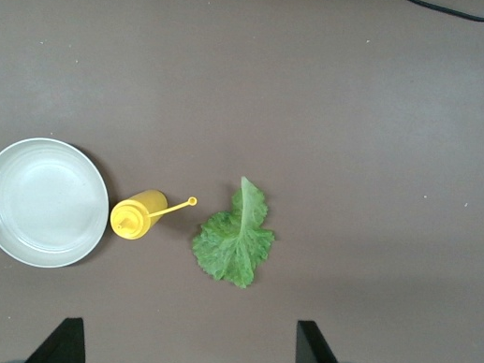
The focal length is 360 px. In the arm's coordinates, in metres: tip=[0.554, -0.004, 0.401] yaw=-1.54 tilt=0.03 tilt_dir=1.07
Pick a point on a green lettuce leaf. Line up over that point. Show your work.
Green lettuce leaf: at (232, 244)
Where the gripper would land: (215, 210)
Gap right in the image ≈ 0.026 m
Gap up in the image ≈ -0.049 m
Image right, in the arm's axes = (cos(yaw), sin(yaw)) = (cos(-1.54), sin(-1.54)) = (0.031, -1.000)
Image up, in the arm's axes = (-sin(yaw), cos(yaw)) = (1.000, 0.031)
Move = gap right × image right + gap up × image up = 0.026 × (0.031, -1.000) + (-0.049) × (1.000, 0.031) = (-0.048, -0.028) m
Target = tip + move = (0.554, -0.004) + (-0.048, -0.028) = (0.506, -0.032) m
Length of the move = √((-0.048)² + (-0.028)²) = 0.056 m
Lined up to begin with (within 0.02 m)? 0.056 ≥ 0.02, so no
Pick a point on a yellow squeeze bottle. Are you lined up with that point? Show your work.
Yellow squeeze bottle: at (137, 213)
Where the gripper would land: (215, 210)
Gap right in the image ≈ -0.086 m
Gap up in the image ≈ 0.017 m
Image right, in the arm's axes = (cos(yaw), sin(yaw)) = (cos(-1.54), sin(-1.54)) = (0.031, -1.000)
Image up, in the arm's axes = (-sin(yaw), cos(yaw)) = (1.000, 0.031)
Move = gap right × image right + gap up × image up = -0.086 × (0.031, -1.000) + 0.017 × (1.000, 0.031) = (0.014, 0.087) m
Target = tip + move = (0.554, -0.004) + (0.014, 0.087) = (0.568, 0.083) m
Length of the move = √(0.014² + 0.087²) = 0.088 m
Lined up (within 0.02 m)? 0.088 ≥ 0.02, so no
